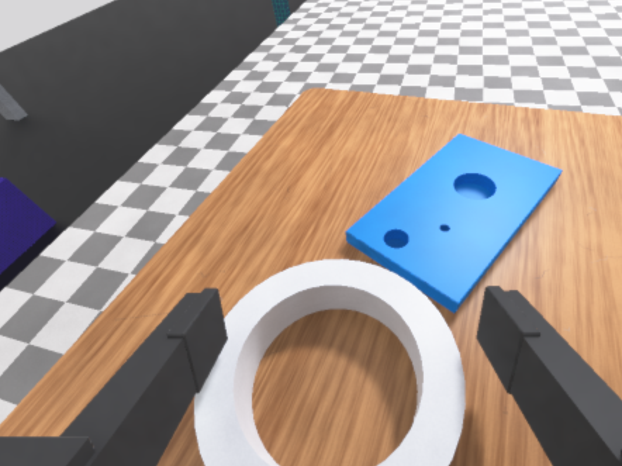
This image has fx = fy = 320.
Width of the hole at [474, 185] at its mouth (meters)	0.026
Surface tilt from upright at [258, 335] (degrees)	1
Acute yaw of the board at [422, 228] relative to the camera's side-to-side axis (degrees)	43
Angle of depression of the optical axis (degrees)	47
